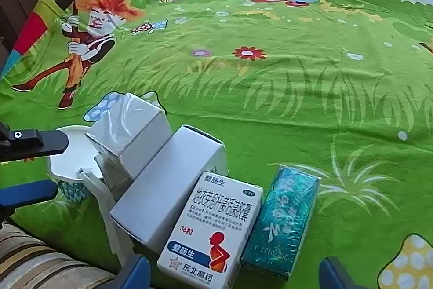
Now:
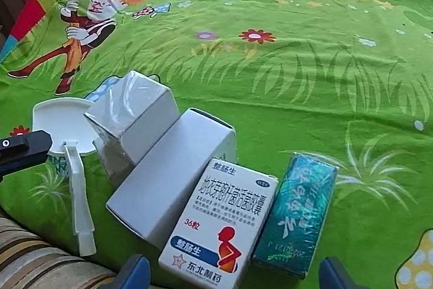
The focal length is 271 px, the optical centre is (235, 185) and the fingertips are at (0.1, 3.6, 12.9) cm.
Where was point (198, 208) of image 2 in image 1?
[191, 216]
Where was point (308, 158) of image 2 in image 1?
[293, 170]
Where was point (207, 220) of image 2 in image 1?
[200, 226]
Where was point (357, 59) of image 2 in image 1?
[344, 73]
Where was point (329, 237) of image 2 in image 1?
[314, 242]
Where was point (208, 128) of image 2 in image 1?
[199, 144]
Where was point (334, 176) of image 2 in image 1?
[317, 186]
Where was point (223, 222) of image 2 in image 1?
[214, 228]
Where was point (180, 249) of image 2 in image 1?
[176, 252]
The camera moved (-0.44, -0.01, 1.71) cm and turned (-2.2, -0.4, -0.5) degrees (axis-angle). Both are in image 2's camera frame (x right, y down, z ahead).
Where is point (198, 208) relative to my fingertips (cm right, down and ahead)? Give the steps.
In image 1: (191, 216)
Lens distortion: small
Corrected for the turn = (191, 216) rotated by (2.2, 0.4, 0.5) degrees = (193, 205)
Shift in x = 193 − 198 = -5 px, too small to triangulate
Depth ≈ 14.2 cm
Right of the camera = (x − centre x) × depth / focal length = (198 − 235) × 14.2 / 271 = -1.9 cm
Down from the camera = (y − centre y) × depth / focal length = (208 − 185) × 14.2 / 271 = 1.2 cm
From the fingertips = (right, down, depth) − fingertips = (-1.9, 1.2, 14.2) − (0.1, 3.6, 12.9) = (-2.0, -2.4, 1.3) cm
Would closing now pinch that exact spot? no
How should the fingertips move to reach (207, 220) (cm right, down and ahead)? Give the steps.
In image 1: (200, 226)
Lens distortion: small
Corrected for the turn = (200, 226) rotated by (2.2, 0.4, 0.5) degrees = (202, 215)
Shift in x = 202 − 207 = -5 px, too small to triangulate
Depth ≈ 13.8 cm
Right of the camera = (x − centre x) × depth / focal length = (207 − 235) × 13.8 / 271 = -1.4 cm
Down from the camera = (y − centre y) × depth / focal length = (220 − 185) × 13.8 / 271 = 1.8 cm
From the fingertips = (right, down, depth) − fingertips = (-1.4, 1.8, 13.8) − (0.1, 3.6, 12.9) = (-1.5, -1.8, 0.9) cm
Would closing now pinch that exact spot? maybe
